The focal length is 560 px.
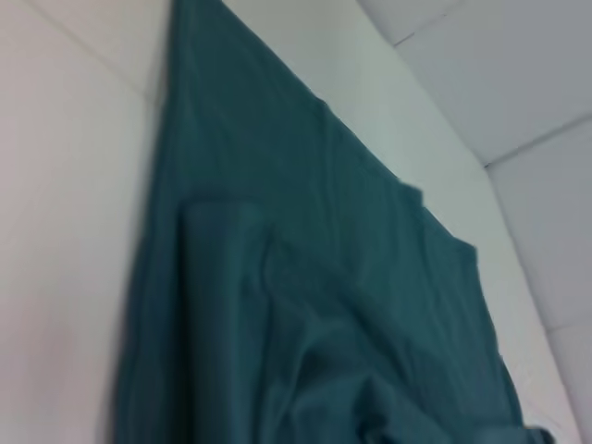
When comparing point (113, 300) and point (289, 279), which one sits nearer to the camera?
point (113, 300)

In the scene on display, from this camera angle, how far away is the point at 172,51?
0.376 m

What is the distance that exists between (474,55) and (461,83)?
5.8cm

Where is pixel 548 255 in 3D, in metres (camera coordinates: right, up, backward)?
(0.464, -0.053, -1.024)

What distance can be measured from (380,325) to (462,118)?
0.753m

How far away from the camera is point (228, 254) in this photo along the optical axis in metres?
0.323

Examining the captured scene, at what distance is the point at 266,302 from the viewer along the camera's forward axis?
0.333 m

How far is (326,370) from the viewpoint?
0.353 metres

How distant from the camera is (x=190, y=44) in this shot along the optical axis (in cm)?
39.3

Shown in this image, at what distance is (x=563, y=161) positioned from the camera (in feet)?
3.576

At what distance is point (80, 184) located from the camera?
0.261 meters

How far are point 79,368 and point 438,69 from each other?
92.2 centimetres

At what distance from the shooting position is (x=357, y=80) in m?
0.707

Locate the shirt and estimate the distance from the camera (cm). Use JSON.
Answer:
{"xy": [305, 315], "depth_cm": 36.2}

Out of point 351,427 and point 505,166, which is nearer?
point 351,427

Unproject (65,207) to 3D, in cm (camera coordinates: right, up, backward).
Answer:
(-9.8, 0.8, -24.7)

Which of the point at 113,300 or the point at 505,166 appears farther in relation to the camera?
the point at 505,166

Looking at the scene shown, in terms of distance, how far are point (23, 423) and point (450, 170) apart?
32.27 inches
